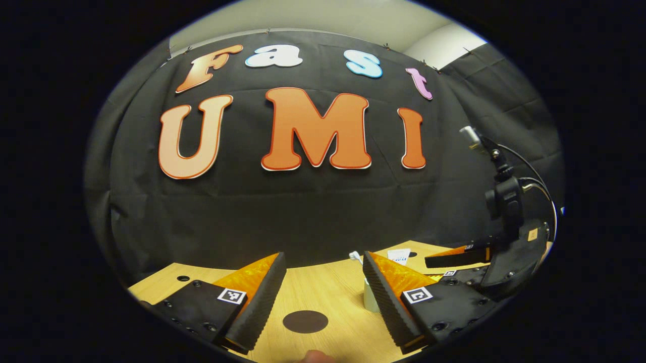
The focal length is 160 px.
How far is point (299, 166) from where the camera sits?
508 millimetres

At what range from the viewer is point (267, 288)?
0.080 meters

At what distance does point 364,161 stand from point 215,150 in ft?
1.692

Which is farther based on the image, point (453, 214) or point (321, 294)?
point (453, 214)

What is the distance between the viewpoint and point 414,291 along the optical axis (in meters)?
0.060

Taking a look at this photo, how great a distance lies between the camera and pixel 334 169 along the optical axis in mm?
545

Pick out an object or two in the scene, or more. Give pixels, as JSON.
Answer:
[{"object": "cup", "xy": [370, 300]}, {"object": "coaster", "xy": [305, 321]}]

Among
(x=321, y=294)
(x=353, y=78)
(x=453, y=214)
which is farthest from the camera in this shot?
(x=453, y=214)

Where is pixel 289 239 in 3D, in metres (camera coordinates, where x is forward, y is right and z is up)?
(0.520, -0.111, -0.210)

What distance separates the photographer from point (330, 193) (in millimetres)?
548

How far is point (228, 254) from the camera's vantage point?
1.494ft

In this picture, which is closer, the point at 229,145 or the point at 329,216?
the point at 229,145

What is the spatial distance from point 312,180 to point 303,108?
287mm

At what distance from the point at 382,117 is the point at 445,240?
2.951 feet

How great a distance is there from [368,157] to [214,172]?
21.20 inches

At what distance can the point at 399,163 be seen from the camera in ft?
2.077

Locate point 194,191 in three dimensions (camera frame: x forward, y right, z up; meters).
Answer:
(0.403, -0.417, -0.023)

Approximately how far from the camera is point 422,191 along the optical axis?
69.1 centimetres
